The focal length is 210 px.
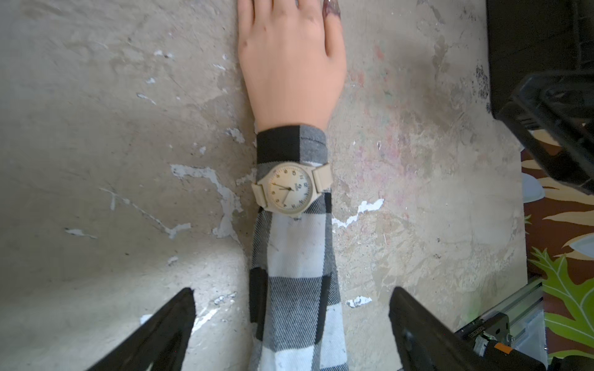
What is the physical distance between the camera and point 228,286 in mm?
164

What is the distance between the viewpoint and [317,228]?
5.43 inches

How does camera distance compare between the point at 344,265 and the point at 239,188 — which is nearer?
the point at 239,188

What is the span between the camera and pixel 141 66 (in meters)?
0.143

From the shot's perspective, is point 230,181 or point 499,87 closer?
point 230,181

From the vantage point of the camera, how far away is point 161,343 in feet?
0.235

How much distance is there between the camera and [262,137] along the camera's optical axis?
0.148m

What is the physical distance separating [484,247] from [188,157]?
0.467m

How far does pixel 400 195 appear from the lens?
261 millimetres

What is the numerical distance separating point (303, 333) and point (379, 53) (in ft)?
0.934

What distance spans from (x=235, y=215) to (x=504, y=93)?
496 mm

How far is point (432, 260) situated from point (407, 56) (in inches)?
10.34

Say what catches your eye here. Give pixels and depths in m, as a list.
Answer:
- watch (291, 188): 0.132 m
- cuff (291, 146): 0.138 m

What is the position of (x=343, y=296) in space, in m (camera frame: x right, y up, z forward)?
(0.051, -0.111, 0.216)

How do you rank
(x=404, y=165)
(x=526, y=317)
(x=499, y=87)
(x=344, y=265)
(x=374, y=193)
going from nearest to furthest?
1. (x=344, y=265)
2. (x=374, y=193)
3. (x=404, y=165)
4. (x=499, y=87)
5. (x=526, y=317)

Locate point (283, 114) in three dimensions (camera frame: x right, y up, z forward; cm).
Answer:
(-0.8, 4.6, 14.8)

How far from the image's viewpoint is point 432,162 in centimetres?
29.4

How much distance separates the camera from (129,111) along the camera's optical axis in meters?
0.139
